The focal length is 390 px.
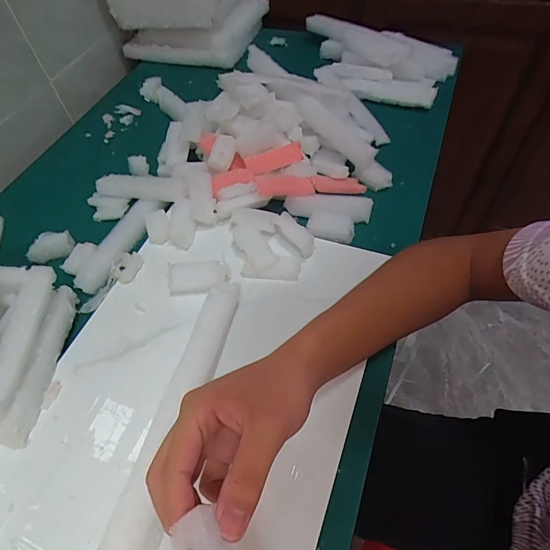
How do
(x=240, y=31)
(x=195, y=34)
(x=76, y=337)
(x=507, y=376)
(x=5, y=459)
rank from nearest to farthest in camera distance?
(x=5, y=459), (x=76, y=337), (x=195, y=34), (x=240, y=31), (x=507, y=376)

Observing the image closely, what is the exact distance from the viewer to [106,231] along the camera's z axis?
51.3cm

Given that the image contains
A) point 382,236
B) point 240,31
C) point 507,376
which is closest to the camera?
point 382,236

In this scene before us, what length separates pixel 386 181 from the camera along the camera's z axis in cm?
50.7

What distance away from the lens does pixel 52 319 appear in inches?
15.67

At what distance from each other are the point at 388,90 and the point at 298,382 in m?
0.528

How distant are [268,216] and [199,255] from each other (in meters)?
0.097

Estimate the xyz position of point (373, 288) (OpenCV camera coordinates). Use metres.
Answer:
(0.088, 0.012, 0.344)

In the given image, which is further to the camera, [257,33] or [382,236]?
[257,33]

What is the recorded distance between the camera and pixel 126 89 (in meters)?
0.666

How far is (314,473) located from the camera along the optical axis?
32.9 cm

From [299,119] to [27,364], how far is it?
43.7 cm

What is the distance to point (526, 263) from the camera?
310mm

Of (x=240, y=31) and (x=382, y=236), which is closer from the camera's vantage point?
(x=382, y=236)

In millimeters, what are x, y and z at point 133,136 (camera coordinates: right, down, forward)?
(-228, -223, 622)

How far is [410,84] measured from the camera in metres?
0.620

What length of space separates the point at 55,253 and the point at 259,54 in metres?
0.390

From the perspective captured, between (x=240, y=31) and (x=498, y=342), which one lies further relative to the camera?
(x=498, y=342)

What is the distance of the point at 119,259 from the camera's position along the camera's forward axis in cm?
45.9

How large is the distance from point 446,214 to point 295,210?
725mm

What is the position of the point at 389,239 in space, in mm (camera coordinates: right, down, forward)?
(140, -43, 472)

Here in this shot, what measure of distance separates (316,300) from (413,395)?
785 mm

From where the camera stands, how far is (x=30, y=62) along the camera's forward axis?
590mm
